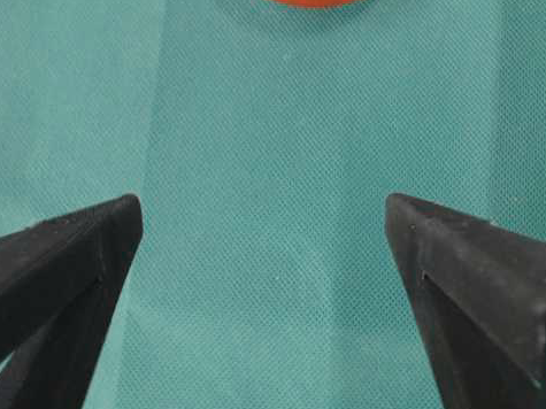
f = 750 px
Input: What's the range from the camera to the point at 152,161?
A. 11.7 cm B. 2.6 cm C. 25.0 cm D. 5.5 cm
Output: C. 25.0 cm
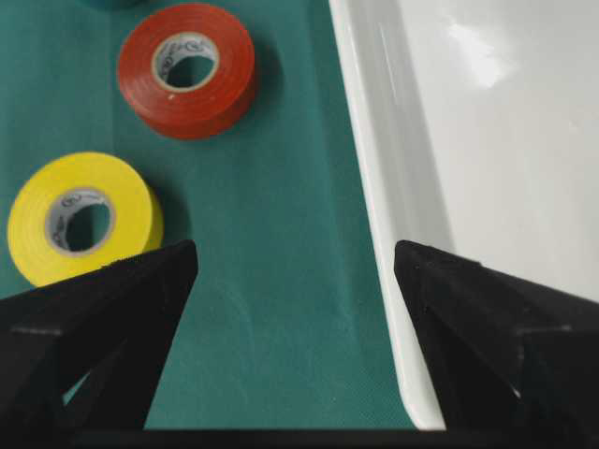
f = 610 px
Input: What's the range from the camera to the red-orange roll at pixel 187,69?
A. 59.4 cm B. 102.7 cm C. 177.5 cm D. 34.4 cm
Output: D. 34.4 cm
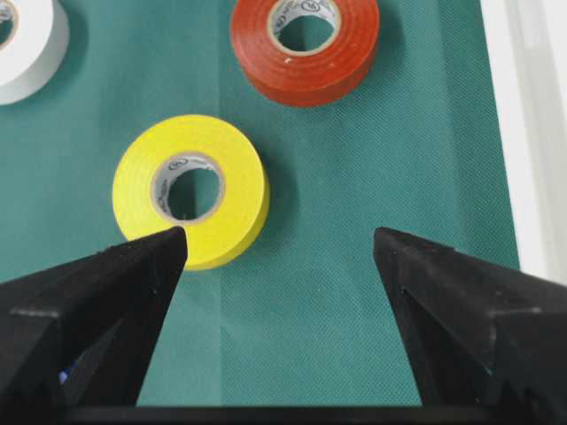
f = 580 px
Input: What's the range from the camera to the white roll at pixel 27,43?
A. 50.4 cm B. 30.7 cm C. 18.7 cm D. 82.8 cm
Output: B. 30.7 cm
